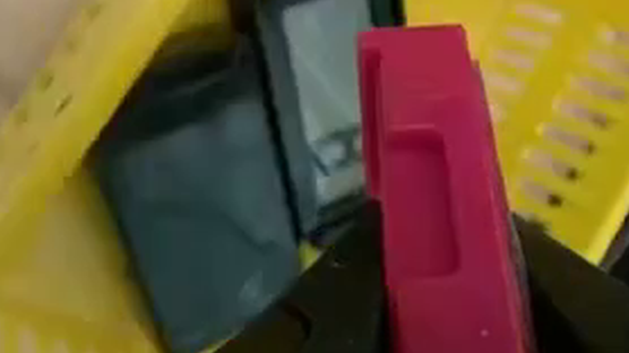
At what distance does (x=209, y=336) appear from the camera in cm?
16.1

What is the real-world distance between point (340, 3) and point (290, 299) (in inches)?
3.51

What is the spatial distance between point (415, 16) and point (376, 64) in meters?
0.084

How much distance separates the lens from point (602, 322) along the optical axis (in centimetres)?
7.0

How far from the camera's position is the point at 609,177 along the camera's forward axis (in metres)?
0.161

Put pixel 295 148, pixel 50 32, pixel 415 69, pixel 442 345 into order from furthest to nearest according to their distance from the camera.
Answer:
pixel 295 148 > pixel 50 32 > pixel 415 69 > pixel 442 345

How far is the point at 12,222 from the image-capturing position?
0.294 ft

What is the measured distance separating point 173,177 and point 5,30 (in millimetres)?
40

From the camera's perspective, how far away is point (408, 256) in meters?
0.079

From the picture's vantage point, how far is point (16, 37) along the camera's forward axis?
134mm

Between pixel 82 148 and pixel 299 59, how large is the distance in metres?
0.070

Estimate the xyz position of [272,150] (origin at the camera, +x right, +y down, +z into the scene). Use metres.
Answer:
(-0.008, -0.006, 0.155)

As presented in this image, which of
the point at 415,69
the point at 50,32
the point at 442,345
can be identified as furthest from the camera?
the point at 50,32

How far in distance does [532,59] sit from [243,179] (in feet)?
0.265

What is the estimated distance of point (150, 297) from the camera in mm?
154

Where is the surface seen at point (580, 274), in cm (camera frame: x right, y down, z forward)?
(3.0, 1.1, 8.2)

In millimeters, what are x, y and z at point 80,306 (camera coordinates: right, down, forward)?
(-47, 26, 157)

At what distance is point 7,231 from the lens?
0.295 ft

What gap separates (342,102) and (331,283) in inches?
3.32

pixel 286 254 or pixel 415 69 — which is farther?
pixel 286 254

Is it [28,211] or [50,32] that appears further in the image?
[50,32]

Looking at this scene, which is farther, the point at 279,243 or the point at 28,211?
the point at 279,243

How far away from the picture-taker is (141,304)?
0.162 meters
